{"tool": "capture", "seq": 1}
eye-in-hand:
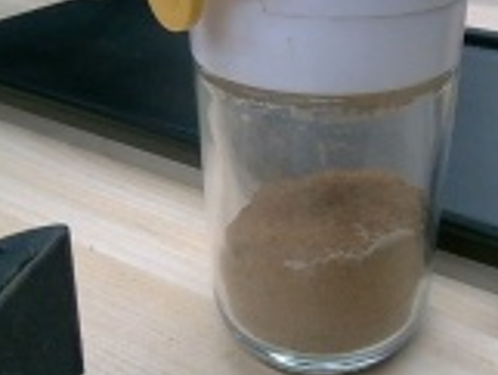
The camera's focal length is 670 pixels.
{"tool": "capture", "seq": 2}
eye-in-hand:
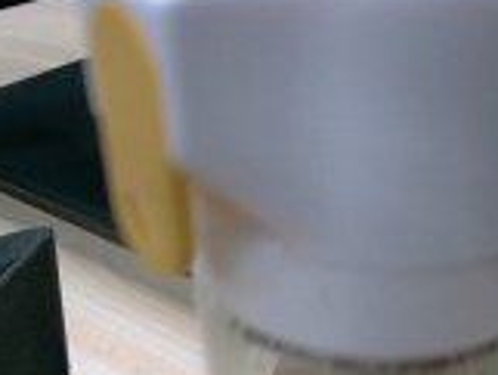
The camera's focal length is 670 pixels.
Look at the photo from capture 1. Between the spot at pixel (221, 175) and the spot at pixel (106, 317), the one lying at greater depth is the spot at pixel (106, 317).
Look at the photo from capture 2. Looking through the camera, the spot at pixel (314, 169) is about 8.1cm away.
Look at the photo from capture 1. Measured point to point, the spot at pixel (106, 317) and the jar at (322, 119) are 10.2cm apart.
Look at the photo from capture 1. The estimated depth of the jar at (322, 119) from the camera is 14.0cm.
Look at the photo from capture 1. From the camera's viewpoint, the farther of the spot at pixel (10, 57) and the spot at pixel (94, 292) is the spot at pixel (10, 57).
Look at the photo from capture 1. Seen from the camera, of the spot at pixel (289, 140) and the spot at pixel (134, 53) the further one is the spot at pixel (134, 53).
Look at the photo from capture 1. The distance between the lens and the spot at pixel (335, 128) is 14.1cm.
